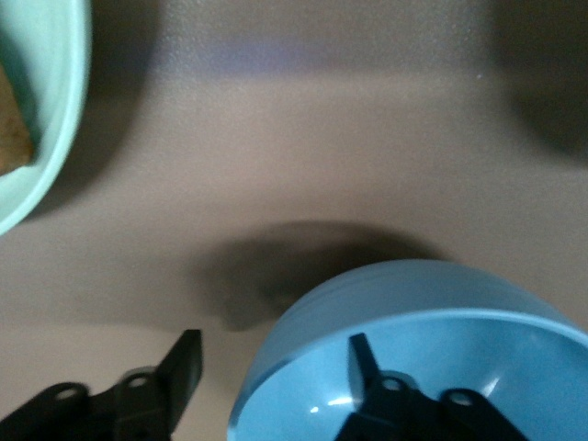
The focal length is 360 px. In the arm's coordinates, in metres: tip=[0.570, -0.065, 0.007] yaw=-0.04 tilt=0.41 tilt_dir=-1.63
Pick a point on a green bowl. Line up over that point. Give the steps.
Green bowl: pixel (46, 36)
Where the gripper would land: (274, 359)
Error right in the image ≈ -0.060 m
Error up in the image ≈ 0.133 m
Image right, in the arm's axes = (cos(yaw), sin(yaw)) = (cos(-0.04), sin(-0.04)) = (0.999, -0.040)
Image up, in the arm's axes = (-sin(yaw), cos(yaw)) = (0.040, 0.999)
Move = error right · image right + error up · image up = -0.060 · (0.999, -0.040) + 0.133 · (0.040, 0.999) = (-0.055, 0.135) m
New position = tip + move = (0.570, -0.065) + (-0.055, 0.135) = (0.515, 0.070) m
Length of the move = √((-0.055)² + 0.135²) = 0.146 m
Lined up already (within 0.02 m)? 0.146 ≥ 0.02, so no
